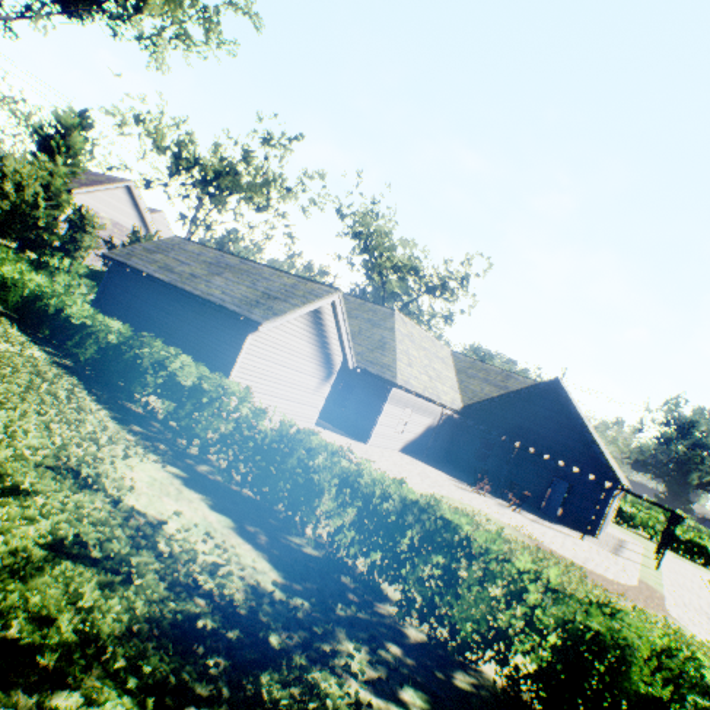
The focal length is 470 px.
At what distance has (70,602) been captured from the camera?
405cm

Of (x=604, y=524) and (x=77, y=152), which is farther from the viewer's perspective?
(x=77, y=152)

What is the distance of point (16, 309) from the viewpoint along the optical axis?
18861 millimetres

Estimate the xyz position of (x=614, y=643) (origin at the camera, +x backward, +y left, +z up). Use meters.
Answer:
(-5.93, -3.37, -3.74)

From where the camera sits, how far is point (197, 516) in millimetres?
7594

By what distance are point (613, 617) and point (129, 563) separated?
19.5ft

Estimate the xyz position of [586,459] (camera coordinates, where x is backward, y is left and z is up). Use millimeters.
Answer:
(-26887, -13558, -6128)

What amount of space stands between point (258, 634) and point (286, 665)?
53cm

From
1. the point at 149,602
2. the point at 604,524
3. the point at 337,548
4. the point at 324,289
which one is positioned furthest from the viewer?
the point at 604,524

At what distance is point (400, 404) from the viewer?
2467 centimetres

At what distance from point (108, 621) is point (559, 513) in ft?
102

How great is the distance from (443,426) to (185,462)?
73.2 feet

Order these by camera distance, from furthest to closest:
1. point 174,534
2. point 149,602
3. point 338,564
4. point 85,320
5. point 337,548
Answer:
point 85,320
point 338,564
point 337,548
point 174,534
point 149,602

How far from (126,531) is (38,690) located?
8.40 feet

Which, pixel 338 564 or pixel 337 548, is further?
pixel 338 564

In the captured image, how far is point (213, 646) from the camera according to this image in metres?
4.48

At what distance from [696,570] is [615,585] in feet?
71.3

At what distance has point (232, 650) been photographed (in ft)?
15.1

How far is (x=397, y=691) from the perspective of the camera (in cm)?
551

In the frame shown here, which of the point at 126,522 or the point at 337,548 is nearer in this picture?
the point at 126,522

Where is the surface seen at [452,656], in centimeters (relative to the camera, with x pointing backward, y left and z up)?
(-698, -149, -458)

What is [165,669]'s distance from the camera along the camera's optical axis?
3871mm

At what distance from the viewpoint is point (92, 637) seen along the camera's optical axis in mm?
3828
